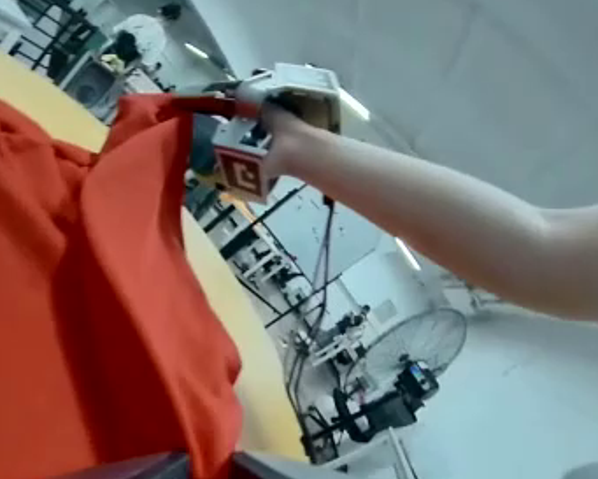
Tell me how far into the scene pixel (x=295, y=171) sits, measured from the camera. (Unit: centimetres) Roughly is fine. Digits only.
26

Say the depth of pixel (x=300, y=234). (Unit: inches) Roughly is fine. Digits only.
84

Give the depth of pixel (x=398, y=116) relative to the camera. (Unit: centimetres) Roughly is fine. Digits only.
441

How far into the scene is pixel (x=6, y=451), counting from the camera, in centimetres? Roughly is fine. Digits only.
4

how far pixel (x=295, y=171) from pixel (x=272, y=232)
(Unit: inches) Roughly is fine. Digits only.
68

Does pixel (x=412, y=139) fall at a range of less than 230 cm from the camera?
No.

